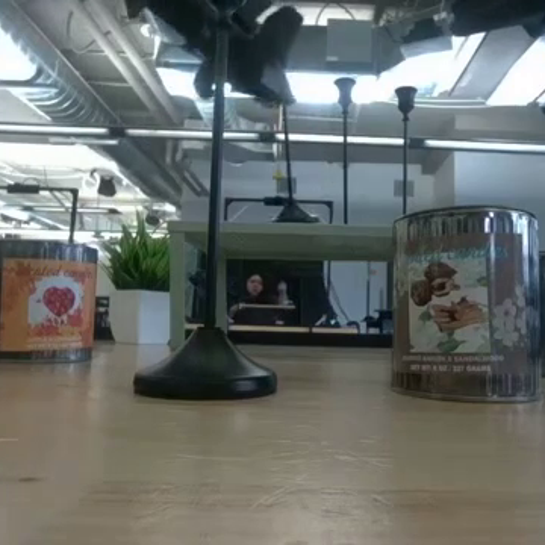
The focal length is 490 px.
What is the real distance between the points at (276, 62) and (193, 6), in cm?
10.5
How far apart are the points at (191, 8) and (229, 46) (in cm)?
5.4
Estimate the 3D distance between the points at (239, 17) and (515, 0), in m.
0.305
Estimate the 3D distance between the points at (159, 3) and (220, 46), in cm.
7.3
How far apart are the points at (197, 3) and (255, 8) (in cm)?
7.7
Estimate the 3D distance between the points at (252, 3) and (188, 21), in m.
0.085
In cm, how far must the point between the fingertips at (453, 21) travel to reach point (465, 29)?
1.9
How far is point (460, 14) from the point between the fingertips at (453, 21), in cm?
2.1
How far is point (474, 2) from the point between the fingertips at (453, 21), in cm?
2.8
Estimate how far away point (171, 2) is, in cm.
51.7
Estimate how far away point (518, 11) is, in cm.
40.6
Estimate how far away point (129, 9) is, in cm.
51.7
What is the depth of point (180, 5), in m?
0.521
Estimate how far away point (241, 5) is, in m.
0.560
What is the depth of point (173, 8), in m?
0.521
